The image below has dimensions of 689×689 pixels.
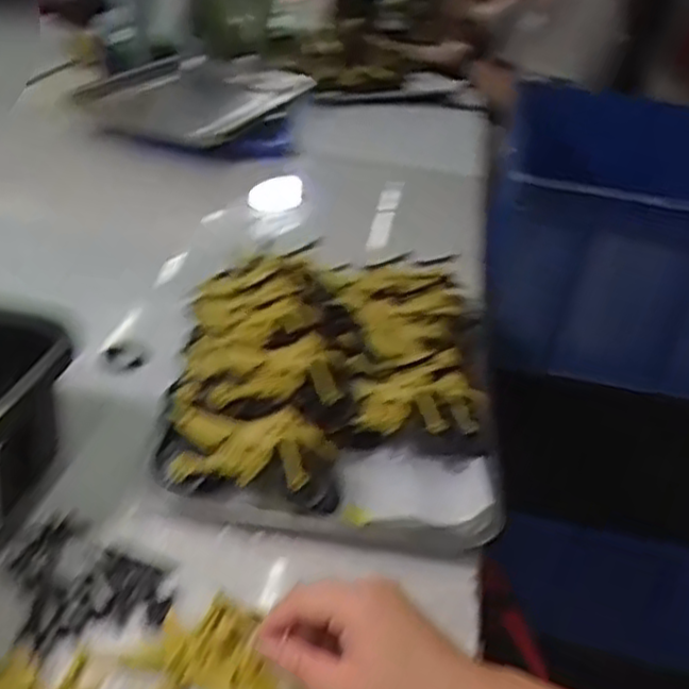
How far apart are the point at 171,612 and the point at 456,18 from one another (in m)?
1.97

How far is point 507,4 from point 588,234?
4.267 ft

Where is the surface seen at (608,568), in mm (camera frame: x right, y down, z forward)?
(359, 304, 1068)

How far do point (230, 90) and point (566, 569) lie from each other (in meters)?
0.99

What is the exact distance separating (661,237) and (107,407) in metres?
0.56

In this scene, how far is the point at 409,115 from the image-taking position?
5.141 ft

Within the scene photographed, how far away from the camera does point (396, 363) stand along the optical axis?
0.66 meters

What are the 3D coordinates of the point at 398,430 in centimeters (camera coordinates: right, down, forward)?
(4.1, 6.6, 60.0)

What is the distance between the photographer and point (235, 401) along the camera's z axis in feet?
1.92

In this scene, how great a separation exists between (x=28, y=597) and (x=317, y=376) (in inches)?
9.60

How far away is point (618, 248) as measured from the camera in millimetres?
813

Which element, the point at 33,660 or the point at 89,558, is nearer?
the point at 33,660

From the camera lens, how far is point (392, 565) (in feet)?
1.74

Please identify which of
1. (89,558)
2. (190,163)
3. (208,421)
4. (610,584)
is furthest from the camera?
(190,163)

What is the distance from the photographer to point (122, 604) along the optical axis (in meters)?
0.47

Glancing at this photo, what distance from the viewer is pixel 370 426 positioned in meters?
0.60

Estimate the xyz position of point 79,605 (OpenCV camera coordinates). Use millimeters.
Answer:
(-160, 158, 471)

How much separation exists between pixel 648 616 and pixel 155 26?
4.200 feet

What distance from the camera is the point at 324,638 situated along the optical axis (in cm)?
41.8

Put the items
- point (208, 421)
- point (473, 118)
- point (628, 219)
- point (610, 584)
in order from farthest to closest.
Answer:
point (473, 118) → point (610, 584) → point (628, 219) → point (208, 421)

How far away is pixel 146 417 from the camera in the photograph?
2.173ft

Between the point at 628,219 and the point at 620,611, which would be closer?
the point at 628,219

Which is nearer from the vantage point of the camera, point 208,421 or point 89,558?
point 89,558
